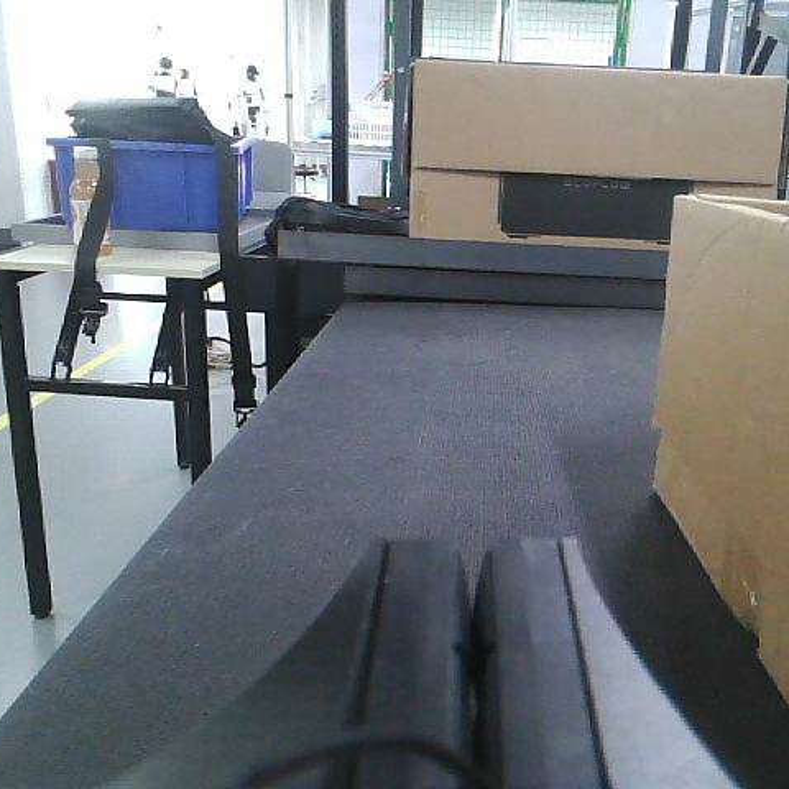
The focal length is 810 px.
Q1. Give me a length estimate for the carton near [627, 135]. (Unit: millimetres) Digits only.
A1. 509

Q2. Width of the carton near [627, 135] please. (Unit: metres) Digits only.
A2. 0.231

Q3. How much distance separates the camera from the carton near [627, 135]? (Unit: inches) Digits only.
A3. 43.7

